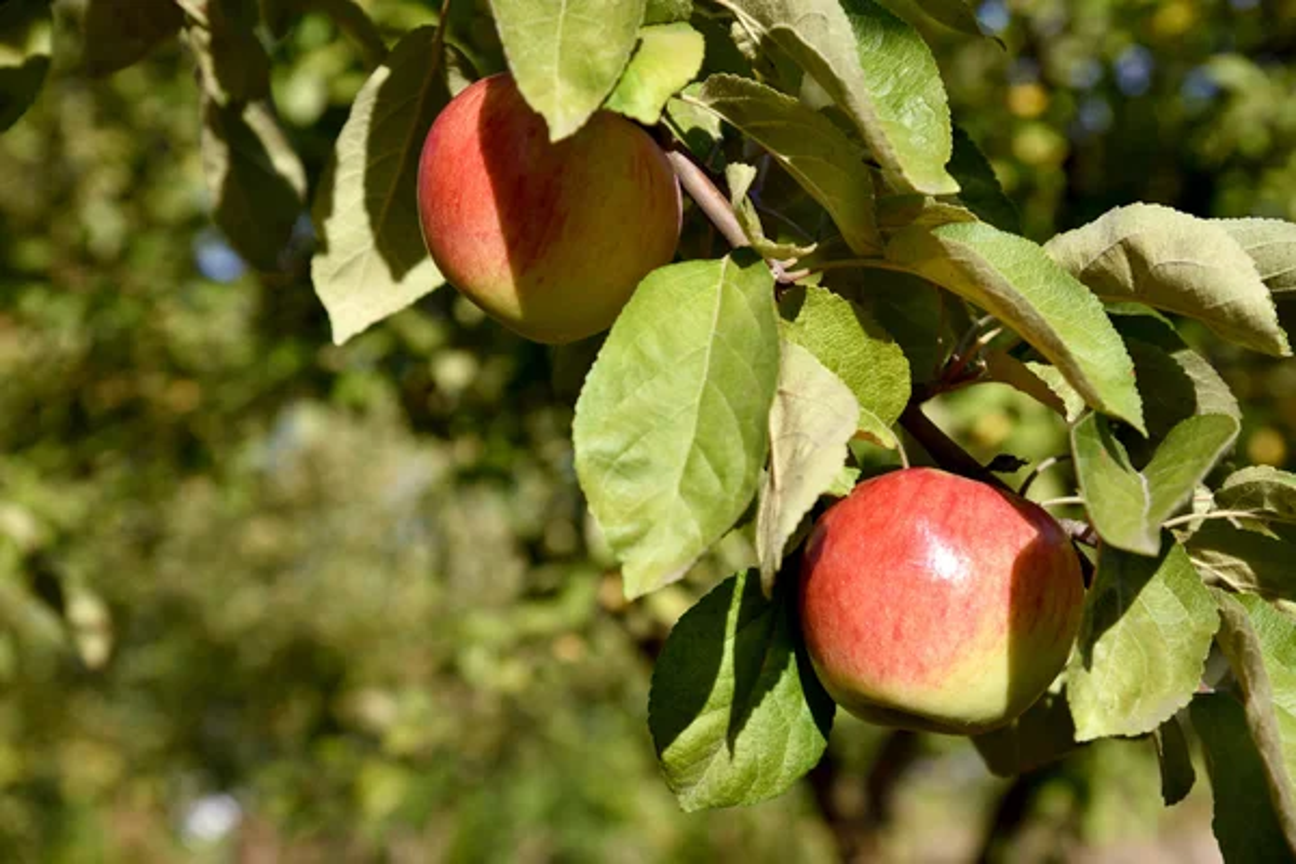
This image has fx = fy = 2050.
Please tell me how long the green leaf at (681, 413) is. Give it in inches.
close to 3.4 inches

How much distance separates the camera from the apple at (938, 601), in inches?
Roughly 21.6 inches.

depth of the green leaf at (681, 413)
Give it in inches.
About 20.2 inches.

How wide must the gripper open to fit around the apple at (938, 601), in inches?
The apple at (938, 601): about 3.0 inches.

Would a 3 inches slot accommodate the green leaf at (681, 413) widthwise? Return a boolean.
true

